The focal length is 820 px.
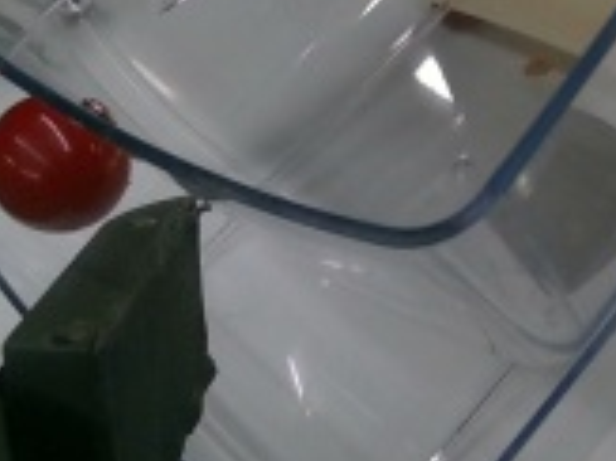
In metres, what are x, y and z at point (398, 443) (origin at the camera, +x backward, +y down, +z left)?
(-0.169, 0.044, -0.019)

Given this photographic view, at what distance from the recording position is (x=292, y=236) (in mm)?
204

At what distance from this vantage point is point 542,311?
18.0cm

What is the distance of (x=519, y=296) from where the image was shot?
0.184 m

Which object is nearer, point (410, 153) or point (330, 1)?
point (410, 153)

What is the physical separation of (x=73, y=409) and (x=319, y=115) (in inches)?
6.52

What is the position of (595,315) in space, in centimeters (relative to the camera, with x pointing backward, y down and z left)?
(-17.8, 1.9, -6.4)

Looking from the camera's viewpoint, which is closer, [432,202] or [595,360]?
[595,360]

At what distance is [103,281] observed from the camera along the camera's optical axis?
0.081m

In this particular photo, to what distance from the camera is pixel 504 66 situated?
22.7 cm

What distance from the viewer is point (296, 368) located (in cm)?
18.3

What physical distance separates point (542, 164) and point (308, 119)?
66 millimetres

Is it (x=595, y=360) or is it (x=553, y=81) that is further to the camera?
(x=553, y=81)

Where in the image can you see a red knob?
[54,160]

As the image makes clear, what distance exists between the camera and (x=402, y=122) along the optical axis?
0.221 meters

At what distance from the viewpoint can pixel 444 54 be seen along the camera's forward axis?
0.768 feet

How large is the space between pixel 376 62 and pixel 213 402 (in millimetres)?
110

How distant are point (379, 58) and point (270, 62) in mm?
33
